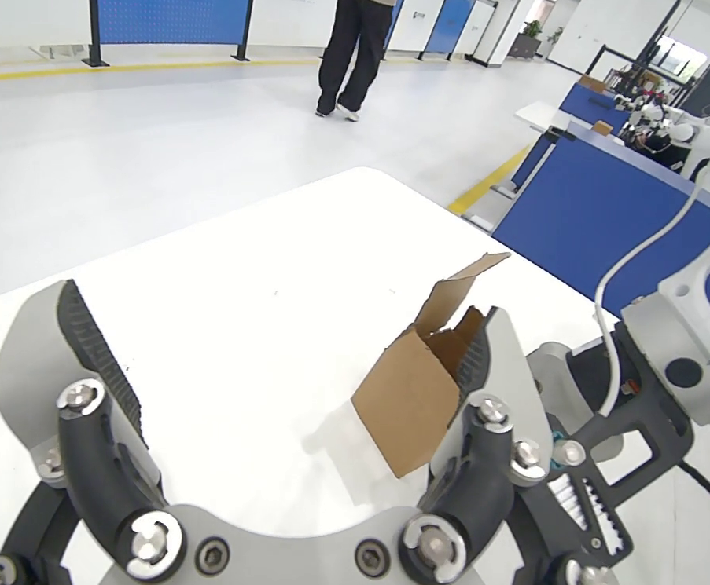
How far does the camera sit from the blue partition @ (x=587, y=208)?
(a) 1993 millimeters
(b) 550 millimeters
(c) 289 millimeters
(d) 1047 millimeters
(d) 1047 millimeters
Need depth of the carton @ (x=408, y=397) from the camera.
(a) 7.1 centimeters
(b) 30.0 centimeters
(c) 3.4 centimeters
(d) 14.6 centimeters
(b) 30.0 centimeters
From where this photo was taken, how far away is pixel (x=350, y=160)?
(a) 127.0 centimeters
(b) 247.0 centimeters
(b) 247.0 centimeters
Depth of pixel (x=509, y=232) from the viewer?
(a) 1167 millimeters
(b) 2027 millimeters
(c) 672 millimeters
(a) 1167 millimeters
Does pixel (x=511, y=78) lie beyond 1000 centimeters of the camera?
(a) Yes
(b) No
(b) No
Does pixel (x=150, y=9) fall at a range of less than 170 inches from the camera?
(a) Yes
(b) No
(a) Yes
